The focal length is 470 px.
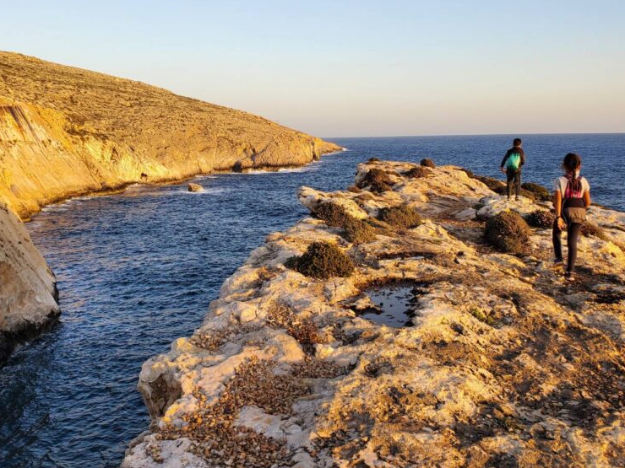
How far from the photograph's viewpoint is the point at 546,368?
10782mm

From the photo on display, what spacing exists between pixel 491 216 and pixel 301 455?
2027cm

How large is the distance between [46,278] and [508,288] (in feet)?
73.0

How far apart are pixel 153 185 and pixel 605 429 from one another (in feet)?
254

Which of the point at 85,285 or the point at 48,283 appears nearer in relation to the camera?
the point at 48,283

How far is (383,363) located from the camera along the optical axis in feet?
35.3

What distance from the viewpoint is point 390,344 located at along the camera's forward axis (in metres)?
11.5

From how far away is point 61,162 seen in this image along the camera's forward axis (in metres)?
59.5

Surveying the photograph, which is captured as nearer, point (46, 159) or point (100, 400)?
point (100, 400)

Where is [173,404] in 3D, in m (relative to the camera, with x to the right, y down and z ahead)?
(-3.02, 3.72, 9.95)

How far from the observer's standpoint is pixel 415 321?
1277 cm

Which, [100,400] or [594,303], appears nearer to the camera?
[594,303]

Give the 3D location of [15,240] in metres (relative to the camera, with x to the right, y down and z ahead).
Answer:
(-14.18, 0.36, 22.28)

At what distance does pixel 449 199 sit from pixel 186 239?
73.8 feet

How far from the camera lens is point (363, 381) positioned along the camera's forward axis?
32.7 feet

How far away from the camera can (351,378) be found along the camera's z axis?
10.1 metres

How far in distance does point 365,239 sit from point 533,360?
1043 centimetres

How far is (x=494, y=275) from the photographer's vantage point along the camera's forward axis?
55.1 ft

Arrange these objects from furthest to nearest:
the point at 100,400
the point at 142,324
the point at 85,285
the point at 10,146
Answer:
1. the point at 10,146
2. the point at 85,285
3. the point at 142,324
4. the point at 100,400

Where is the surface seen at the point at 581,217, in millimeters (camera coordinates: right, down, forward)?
(7622, -456, 13184)

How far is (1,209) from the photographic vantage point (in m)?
22.3

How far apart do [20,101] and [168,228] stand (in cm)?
2770

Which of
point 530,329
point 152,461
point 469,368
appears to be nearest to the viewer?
point 152,461
